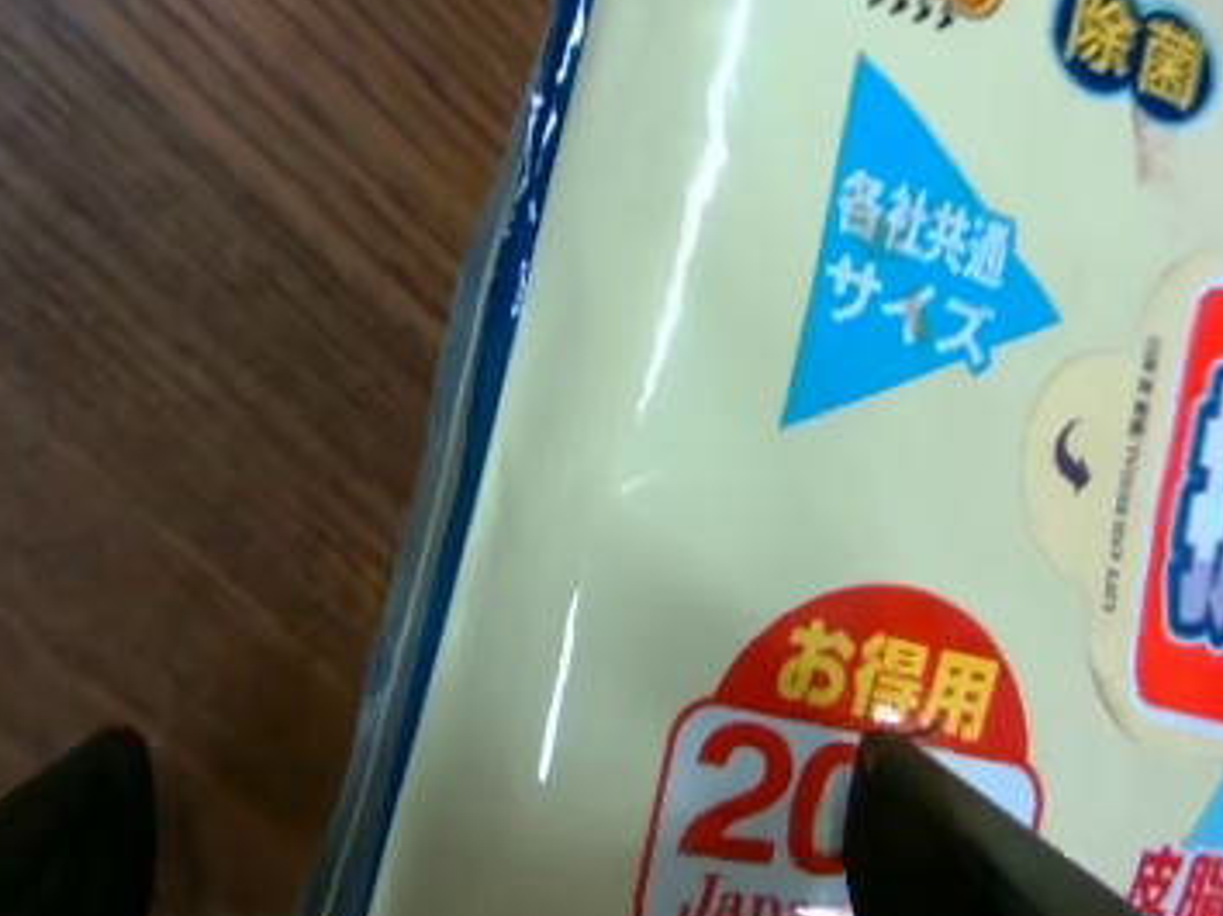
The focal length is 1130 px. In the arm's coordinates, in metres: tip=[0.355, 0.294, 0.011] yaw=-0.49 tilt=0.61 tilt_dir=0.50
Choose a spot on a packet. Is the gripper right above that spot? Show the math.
Packet: pixel (1031, 388)
Going straight down, the gripper lands at: (498, 782)
Gap right in the image ≈ 0.049 m
Gap up in the image ≈ 0.034 m
Image right, in the arm's axes = (cos(yaw), sin(yaw)) = (cos(-0.49), sin(-0.49)) = (0.882, -0.471)
Image up, in the arm's axes = (-sin(yaw), cos(yaw)) = (0.471, 0.882)
Move = gap right × image right + gap up × image up = 0.049 × (0.882, -0.471) + 0.034 × (0.471, 0.882) = (0.059, 0.007) m
Target = tip + move = (0.355, 0.294) + (0.059, 0.007) = (0.414, 0.301) m
Length of the move = √(0.059² + 0.007²) = 0.059 m
Lined up (within 0.02 m)? 0.059 ≥ 0.02, so no
